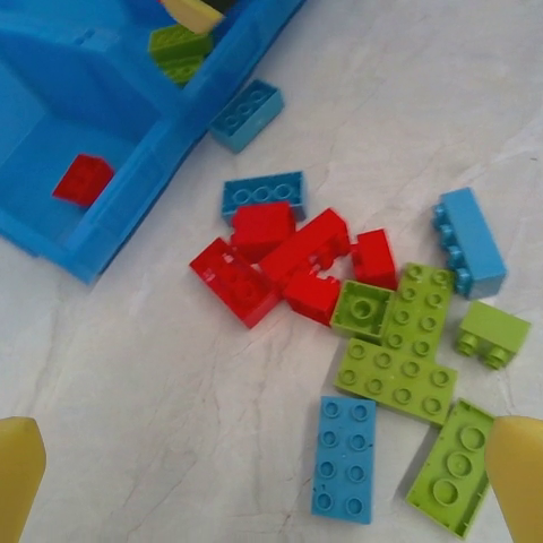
Measure how far the green brick at (449, 489) is from the gripper's fingertips. Use a full sentence.
=> The green brick at (449, 489) is located 187 mm from the end effector's fingertips.
The light blue brick at (258, 104): does the gripper go up or down in its camera picture to point straight at it? Use a full sentence.
=> From the wrist cam's viewpoint, getting the tool on the light blue brick at (258, 104) means going up.
if the hand moves 200 mm straight ahead, does it still fall short of the light blue brick at (258, 104)
Reply YES or NO.
=> YES
How far left/right must the TCP travel to sit in line with the light blue brick at (258, 104)? Use a full sentence.
=> The lateral move that lines the hand up with the light blue brick at (258, 104) is 2 mm left.
